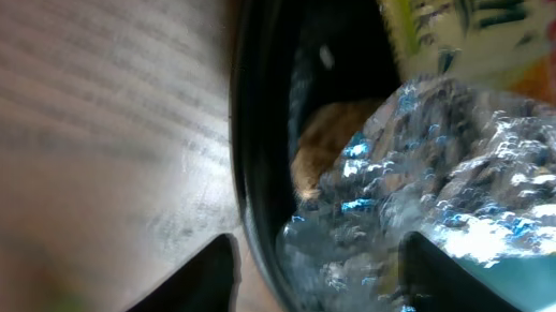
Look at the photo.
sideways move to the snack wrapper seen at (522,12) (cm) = right 4.2
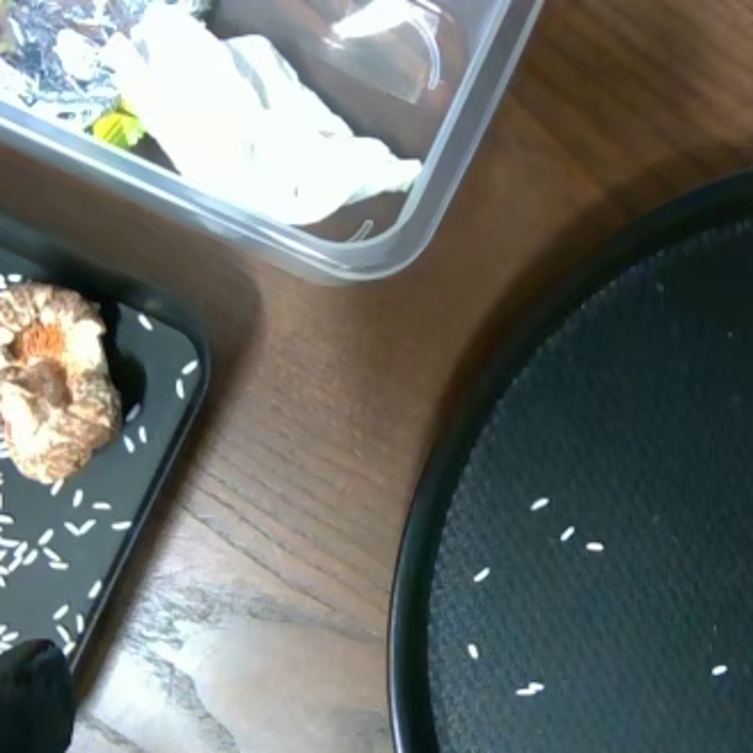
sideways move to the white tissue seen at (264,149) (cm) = left 5.3
